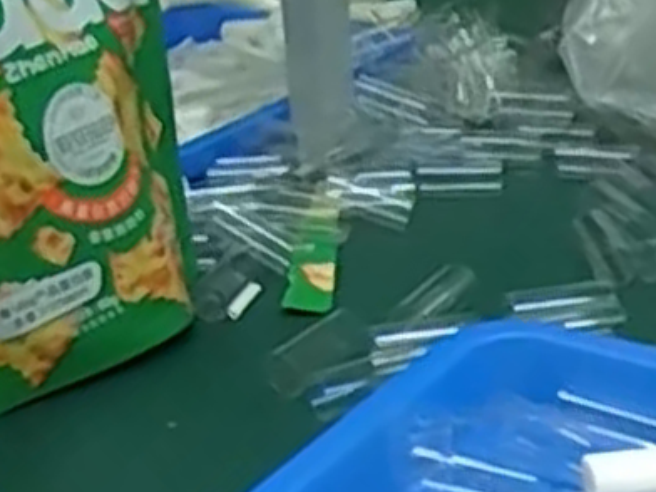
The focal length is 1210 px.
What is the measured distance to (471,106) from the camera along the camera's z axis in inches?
31.15

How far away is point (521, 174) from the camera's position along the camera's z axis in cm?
70.7

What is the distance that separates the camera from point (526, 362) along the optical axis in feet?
1.549

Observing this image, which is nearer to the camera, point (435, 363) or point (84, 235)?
point (435, 363)

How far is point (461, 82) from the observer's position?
804mm

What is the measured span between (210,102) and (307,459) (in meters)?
0.435

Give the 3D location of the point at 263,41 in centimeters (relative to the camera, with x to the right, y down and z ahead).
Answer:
(-5.1, -16.1, 96.5)

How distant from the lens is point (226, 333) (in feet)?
1.889

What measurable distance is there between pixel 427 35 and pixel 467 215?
0.196m

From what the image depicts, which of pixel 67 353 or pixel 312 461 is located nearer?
pixel 312 461

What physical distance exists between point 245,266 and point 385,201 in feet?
0.406

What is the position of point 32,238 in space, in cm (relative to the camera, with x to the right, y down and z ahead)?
(-12.3, -0.3, 50.7)

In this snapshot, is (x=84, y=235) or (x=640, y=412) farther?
(x=84, y=235)

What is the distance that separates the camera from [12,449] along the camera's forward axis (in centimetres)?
50.2

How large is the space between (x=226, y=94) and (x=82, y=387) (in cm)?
34.0

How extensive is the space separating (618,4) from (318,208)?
0.207 m

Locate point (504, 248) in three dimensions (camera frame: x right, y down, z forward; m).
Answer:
(0.099, 0.002, 0.682)

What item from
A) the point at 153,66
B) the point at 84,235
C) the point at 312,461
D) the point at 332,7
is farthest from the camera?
the point at 332,7

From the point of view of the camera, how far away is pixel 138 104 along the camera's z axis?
0.571m

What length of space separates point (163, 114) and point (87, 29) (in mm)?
73

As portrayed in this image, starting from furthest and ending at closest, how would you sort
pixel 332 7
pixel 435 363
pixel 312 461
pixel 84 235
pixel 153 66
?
1. pixel 332 7
2. pixel 153 66
3. pixel 84 235
4. pixel 435 363
5. pixel 312 461

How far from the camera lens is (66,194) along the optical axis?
0.513m

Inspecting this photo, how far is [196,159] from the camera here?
728 mm
